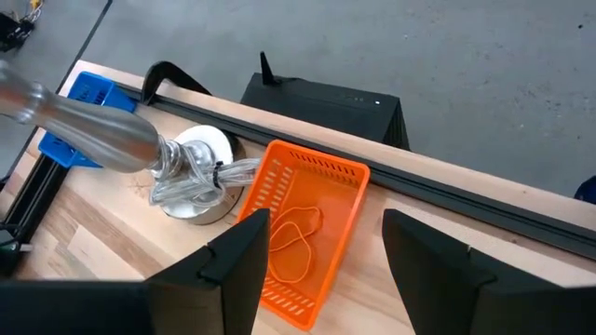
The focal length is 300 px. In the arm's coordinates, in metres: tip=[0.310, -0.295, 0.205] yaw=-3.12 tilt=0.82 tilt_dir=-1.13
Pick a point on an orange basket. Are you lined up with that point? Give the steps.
Orange basket: at (309, 185)
Going straight down, the gripper lands at: (397, 260)
Error right in the picture ≈ -0.088 m
Error up in the picture ≈ 0.086 m
Picture right, in the arm's axes = (cos(yaw), sin(yaw)) = (cos(-3.12), sin(-3.12)) = (-1.000, -0.022)
Picture up, in the arm's axes = (-sin(yaw), cos(yaw)) = (0.022, -1.000)
Move = error right × picture right + error up × picture up = -0.088 × (-1.000, -0.022) + 0.086 × (0.022, -1.000) = (0.090, -0.084) m
Goal = tip + move = (0.310, -0.295) + (0.090, -0.084) = (0.400, -0.379) m
Length of the move = √(0.090² + (-0.084)²) = 0.123 m
Lined up (within 0.02 m)? 0.123 ≥ 0.02, so no
